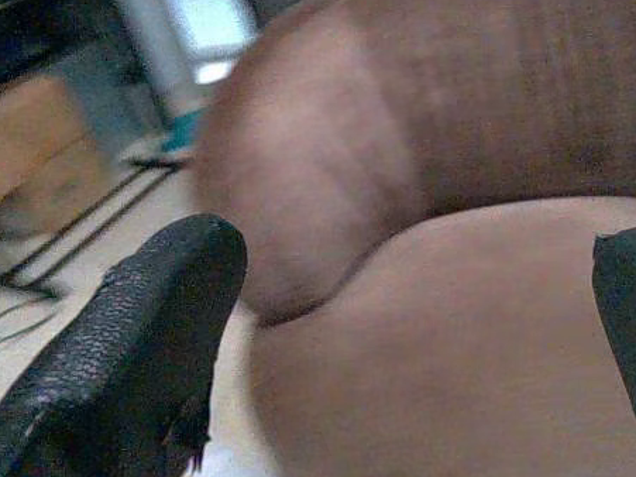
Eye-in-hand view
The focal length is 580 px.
Question: the depth at point (628, 213), in m? Roughly is fine. Return JSON.
Answer: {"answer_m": 0.74}

Question: Where along the depth axis is point (585, 127), counting from the camera, in m? Roughly is fine. Return JSON.
Answer: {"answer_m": 0.75}

Question: Tell me if point (612, 115) is nearer to the camera than 2 m. Return JSON.
Answer: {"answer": true}

Question: Can you tell if point (230, 161) is closer to the camera than point (398, 219)? Return JSON.
Answer: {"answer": true}

Question: Has point (533, 134) got more than 0.4 m of space between it and the camera? Return JSON.
Answer: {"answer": true}

Question: Is it more than 1 m from the camera to point (574, 24)? Return JSON.
Answer: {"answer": false}

